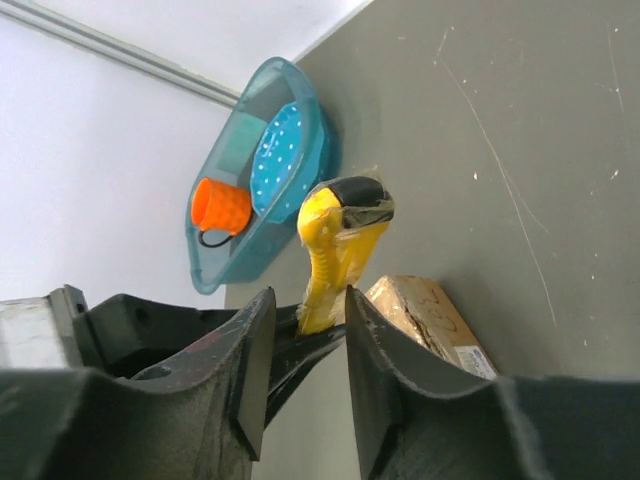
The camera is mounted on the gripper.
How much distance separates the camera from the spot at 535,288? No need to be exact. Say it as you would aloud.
thirty-one centimetres

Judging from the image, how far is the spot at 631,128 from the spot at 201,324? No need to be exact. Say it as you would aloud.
thirty-two centimetres

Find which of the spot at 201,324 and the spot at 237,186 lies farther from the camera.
the spot at 237,186

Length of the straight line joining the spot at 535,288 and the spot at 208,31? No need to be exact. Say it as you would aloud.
sixty-six centimetres

